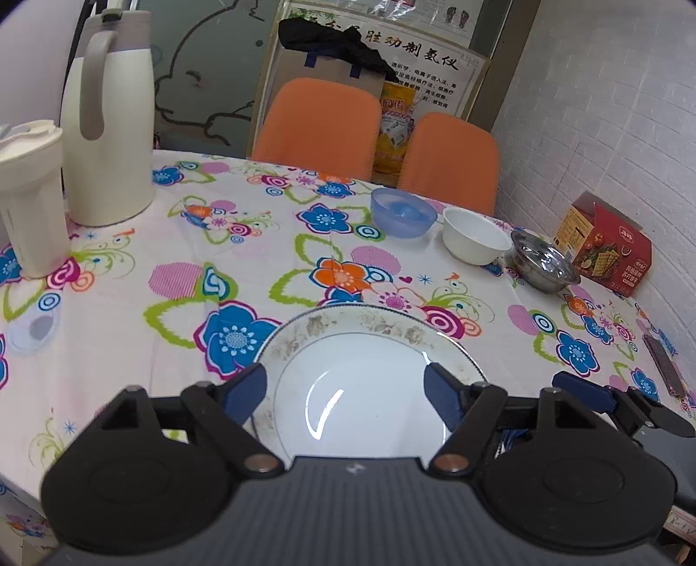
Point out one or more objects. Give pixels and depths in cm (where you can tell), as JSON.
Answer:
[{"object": "jug", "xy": [109, 131], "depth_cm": 23.6}, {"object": "blue bowl", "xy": [403, 212]}, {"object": "white bowl", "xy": [475, 235]}, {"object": "plates", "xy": [366, 370], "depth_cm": 24.6}, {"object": "red box", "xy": [607, 244], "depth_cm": 53.8}, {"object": "cup", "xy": [28, 200]}]

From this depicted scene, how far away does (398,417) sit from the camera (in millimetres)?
222

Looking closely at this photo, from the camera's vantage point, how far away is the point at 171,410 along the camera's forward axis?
0.08 metres

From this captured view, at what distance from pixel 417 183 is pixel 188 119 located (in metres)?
1.17

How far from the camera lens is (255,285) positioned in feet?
1.00

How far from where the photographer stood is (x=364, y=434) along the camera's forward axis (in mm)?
204

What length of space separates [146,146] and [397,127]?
3.773 feet

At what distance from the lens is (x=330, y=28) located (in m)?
0.98

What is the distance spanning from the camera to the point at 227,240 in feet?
1.13

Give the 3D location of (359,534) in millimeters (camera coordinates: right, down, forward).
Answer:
(0, 39, 41)

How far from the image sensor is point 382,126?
1227 millimetres

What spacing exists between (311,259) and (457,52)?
1.37 m

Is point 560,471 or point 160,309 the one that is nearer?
point 560,471

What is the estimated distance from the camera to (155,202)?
36.5cm

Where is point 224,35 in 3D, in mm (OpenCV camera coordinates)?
(-610, -1143, 1028)

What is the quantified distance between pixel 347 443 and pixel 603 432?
16.6 cm

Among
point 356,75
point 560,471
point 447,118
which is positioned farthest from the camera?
point 356,75

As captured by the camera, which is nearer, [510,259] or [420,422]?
[420,422]
